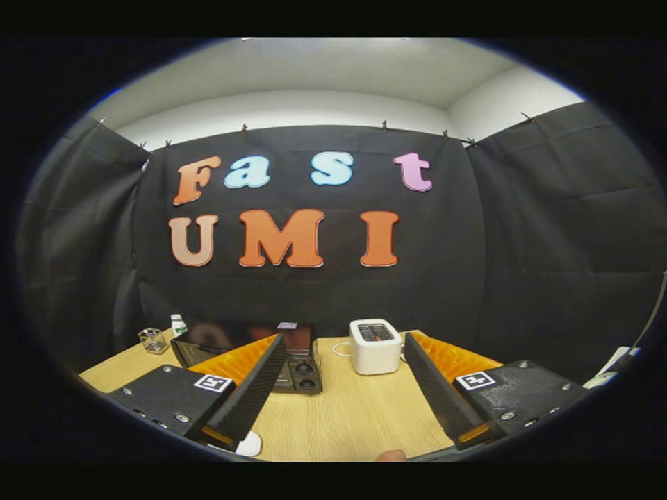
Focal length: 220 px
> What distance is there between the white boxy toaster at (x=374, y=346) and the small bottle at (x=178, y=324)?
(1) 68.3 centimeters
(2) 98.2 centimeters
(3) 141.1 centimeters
1
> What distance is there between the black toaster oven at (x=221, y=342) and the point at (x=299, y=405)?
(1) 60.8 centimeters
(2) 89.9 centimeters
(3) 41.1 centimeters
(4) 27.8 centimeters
4
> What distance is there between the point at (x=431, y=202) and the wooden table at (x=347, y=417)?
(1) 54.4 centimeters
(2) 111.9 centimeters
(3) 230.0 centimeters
2
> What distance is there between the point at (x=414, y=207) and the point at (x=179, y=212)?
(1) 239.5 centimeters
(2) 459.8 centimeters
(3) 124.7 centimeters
3
